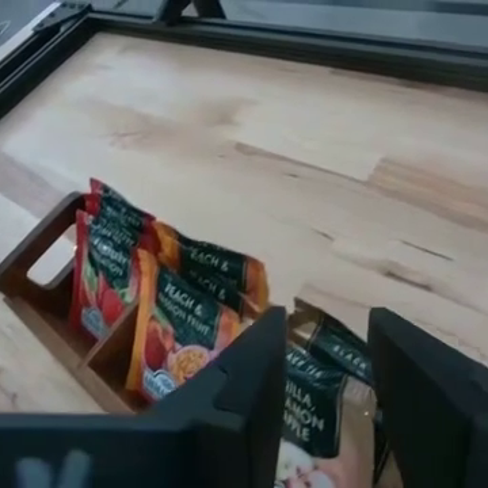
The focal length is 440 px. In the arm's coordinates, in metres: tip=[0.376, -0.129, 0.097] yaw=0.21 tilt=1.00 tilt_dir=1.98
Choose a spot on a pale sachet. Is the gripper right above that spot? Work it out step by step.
Pale sachet: at (312, 396)
Where the gripper would land: (358, 380)
Error right in the image ≈ -0.016 m
Error up in the image ≈ -0.004 m
Image right, in the arm's axes = (cos(yaw), sin(yaw)) = (cos(0.21), sin(0.21)) = (0.978, 0.208)
Image up, in the arm's axes = (-sin(yaw), cos(yaw)) = (-0.208, 0.978)
Move = error right × image right + error up × image up = -0.016 × (0.978, 0.208) + (-0.004) × (-0.208, 0.978) = (-0.015, -0.007) m
Target = tip + move = (0.376, -0.129) + (-0.015, -0.007) = (0.361, -0.136) m
Length of the move = √((-0.015)² + (-0.007)²) = 0.017 m
Lined up (within 0.02 m)? 0.017 < 0.02, so yes
